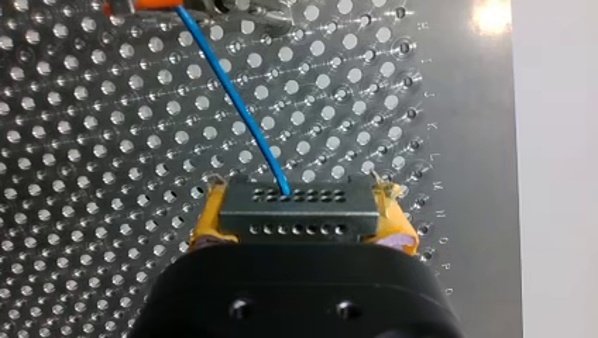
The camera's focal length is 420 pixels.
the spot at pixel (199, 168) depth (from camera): 298 mm
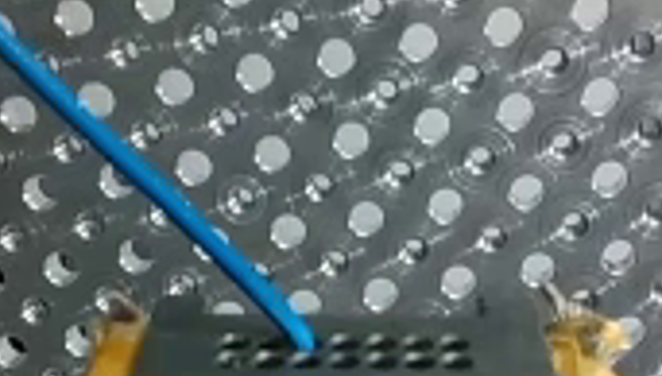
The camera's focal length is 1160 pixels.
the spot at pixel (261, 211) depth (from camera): 297 mm
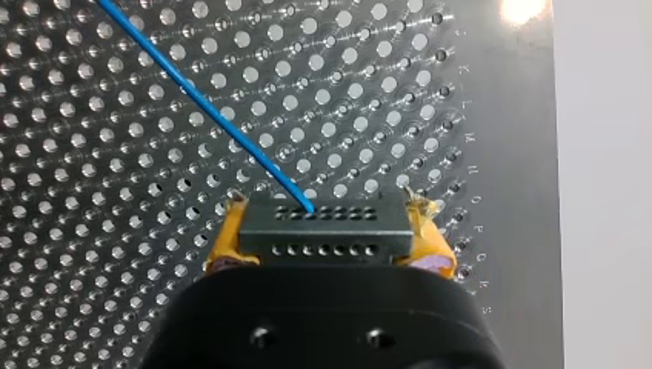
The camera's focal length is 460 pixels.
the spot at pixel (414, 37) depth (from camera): 271 mm
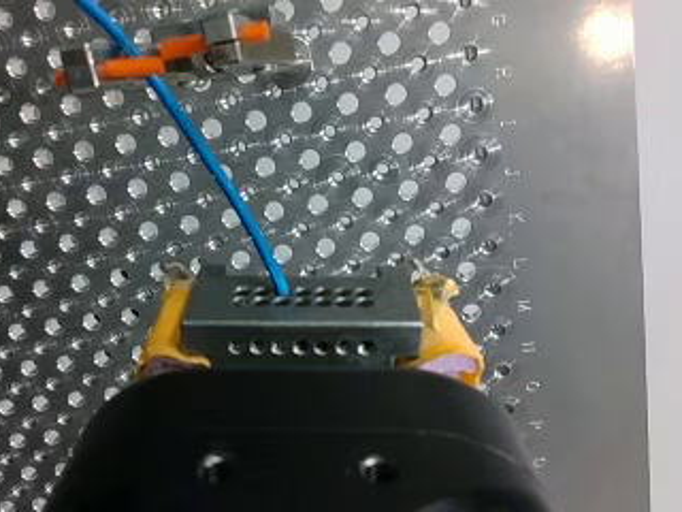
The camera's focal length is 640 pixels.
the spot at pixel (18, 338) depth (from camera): 316 mm
